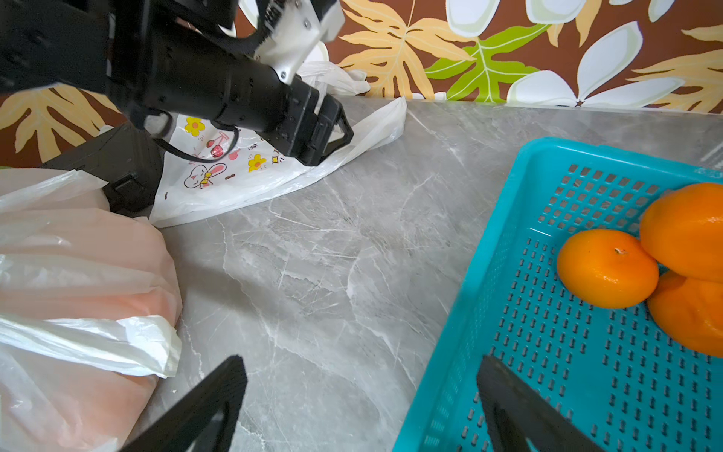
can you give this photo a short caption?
robot workspace with fruit and plastic bags
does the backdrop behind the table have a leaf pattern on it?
yes, it does
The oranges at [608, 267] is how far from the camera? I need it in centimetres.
Roughly 23.9 centimeters.
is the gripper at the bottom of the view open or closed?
it's open, with a wide gap between its two fingers.
